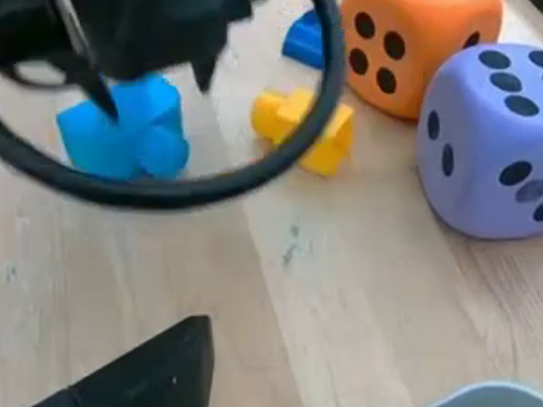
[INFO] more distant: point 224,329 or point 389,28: point 389,28
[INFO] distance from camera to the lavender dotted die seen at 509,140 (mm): 263
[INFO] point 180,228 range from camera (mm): 313
